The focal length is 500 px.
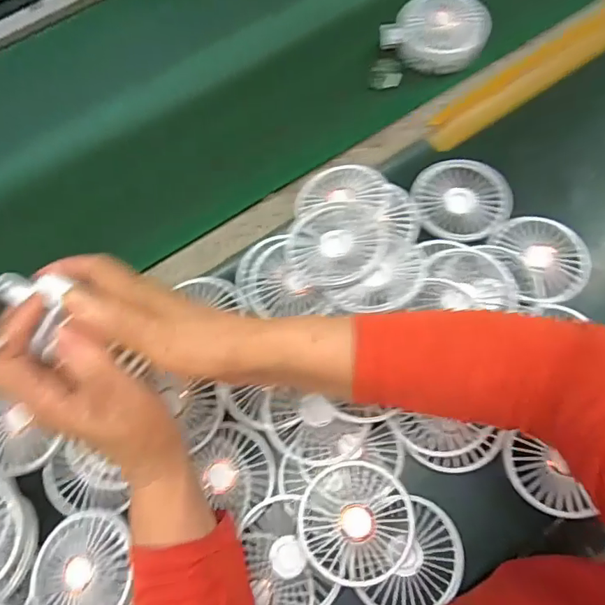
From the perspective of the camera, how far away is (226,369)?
29.7 cm

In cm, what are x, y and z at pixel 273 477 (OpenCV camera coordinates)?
(-2.5, 15.0, 43.0)

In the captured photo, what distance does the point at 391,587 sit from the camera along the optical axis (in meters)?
0.399

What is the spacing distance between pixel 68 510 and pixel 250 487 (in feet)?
0.503

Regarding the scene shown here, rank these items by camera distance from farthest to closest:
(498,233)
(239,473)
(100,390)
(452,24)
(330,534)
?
(452,24) → (498,233) → (239,473) → (330,534) → (100,390)

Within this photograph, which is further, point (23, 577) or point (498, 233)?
point (498, 233)

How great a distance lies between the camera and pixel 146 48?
2.181 feet

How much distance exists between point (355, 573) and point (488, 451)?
0.145 metres

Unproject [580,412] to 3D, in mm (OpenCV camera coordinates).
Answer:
(155, 62, 279)

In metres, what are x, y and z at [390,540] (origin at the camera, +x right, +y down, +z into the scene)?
(0.069, 0.186, 0.394)

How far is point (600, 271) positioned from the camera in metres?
0.510

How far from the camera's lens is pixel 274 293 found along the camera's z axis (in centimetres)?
47.0

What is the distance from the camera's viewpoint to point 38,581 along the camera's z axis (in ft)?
1.338

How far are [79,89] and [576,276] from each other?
2.052 feet

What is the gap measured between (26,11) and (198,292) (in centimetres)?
51.1

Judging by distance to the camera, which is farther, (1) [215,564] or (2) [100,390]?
(1) [215,564]

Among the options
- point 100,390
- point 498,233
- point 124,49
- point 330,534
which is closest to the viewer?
point 100,390

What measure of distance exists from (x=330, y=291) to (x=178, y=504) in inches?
8.54

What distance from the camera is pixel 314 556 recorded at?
384 millimetres

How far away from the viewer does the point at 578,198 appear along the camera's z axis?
0.520 m

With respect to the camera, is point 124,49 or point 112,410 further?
point 124,49

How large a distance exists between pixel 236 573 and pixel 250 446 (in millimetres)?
106

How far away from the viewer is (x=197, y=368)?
0.952 ft
